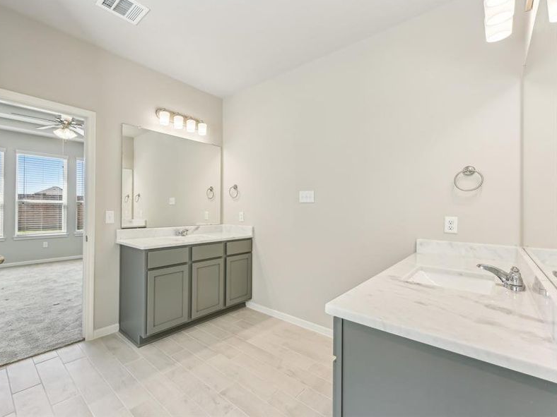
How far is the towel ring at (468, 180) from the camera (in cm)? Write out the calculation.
Edge pixels: (453, 179), (484, 179)
Actual size ≈ 21.6 cm
Size in pixels = 484 − 453 = 31 px
Focal length ≈ 270 px
Distance from the camera = focal length × actual size ÷ size in pixels = 270 × 21.6 ÷ 31 = 188.1 cm
